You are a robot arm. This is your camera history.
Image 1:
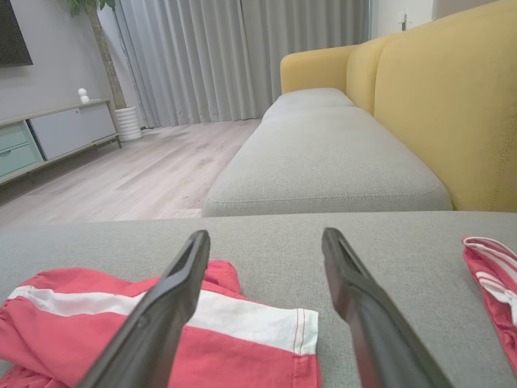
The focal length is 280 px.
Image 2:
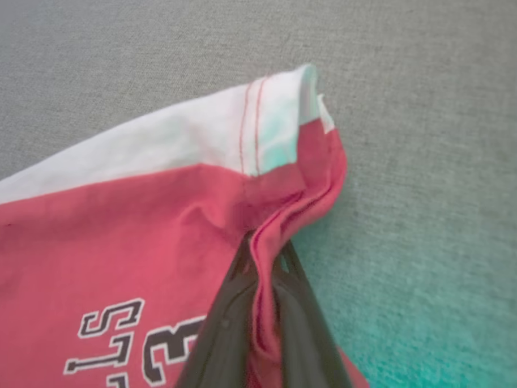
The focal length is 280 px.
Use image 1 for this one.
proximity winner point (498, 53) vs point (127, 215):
point (498, 53)
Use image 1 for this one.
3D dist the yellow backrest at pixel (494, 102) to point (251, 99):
3360 millimeters
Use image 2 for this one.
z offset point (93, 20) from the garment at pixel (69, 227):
94 millimeters
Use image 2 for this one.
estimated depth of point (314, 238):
97 millimeters
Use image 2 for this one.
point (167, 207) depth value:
101 millimeters
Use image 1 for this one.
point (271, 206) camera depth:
607 millimeters
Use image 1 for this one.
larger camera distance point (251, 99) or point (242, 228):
point (251, 99)
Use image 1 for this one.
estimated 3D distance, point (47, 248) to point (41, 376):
322 millimeters
